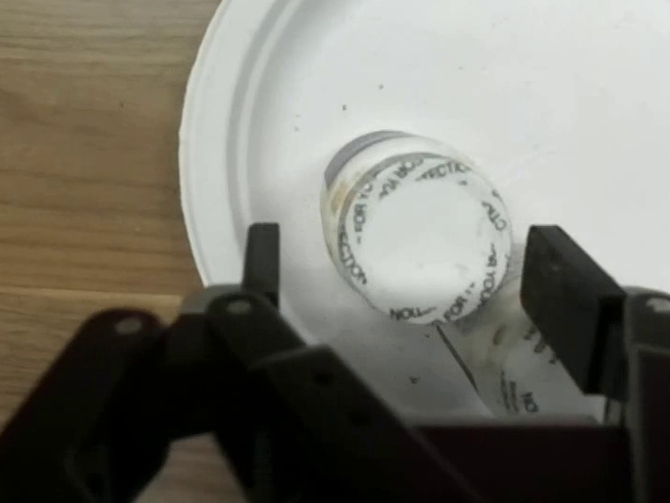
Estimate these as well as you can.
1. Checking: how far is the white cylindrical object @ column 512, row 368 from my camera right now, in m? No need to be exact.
About 0.16 meters
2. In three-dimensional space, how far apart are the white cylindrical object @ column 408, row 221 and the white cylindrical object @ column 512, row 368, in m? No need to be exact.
About 0.04 meters
